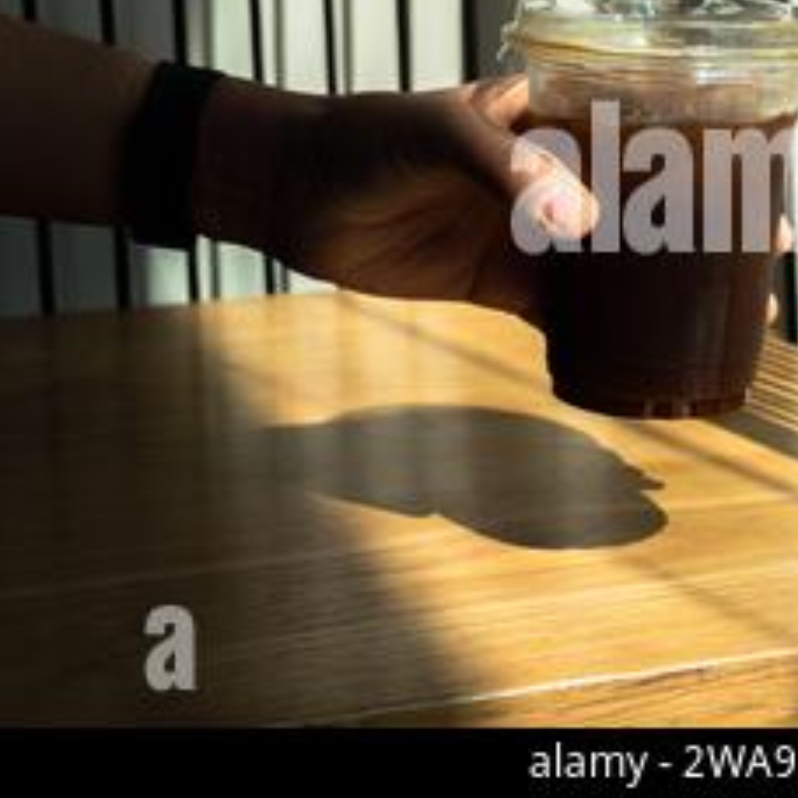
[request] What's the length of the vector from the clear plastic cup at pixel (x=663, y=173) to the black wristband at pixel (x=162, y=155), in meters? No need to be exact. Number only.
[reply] 0.23
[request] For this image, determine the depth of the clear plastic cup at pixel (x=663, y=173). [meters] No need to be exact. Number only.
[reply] 0.94
